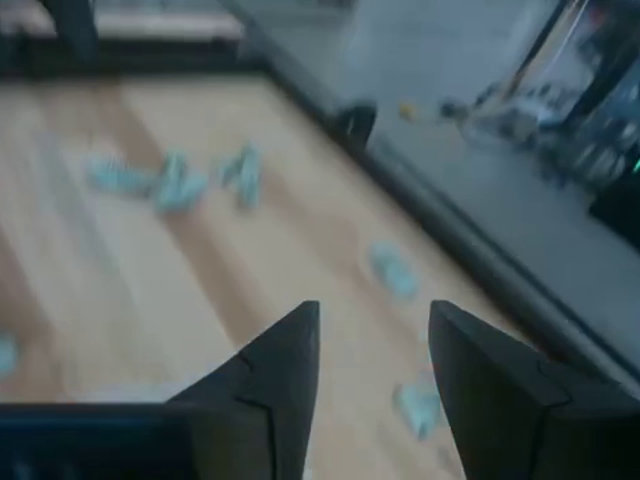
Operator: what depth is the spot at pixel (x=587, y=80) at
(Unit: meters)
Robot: 2.98
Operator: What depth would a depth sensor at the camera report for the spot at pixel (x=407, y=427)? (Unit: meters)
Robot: 0.28
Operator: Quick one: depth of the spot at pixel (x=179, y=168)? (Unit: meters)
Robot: 0.39
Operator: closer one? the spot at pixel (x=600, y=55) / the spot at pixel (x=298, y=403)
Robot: spot at pixel (x=298, y=403)
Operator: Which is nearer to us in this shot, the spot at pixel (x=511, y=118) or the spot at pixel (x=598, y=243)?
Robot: spot at pixel (x=598, y=243)
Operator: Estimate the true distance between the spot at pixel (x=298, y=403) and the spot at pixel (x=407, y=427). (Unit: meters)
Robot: 0.23
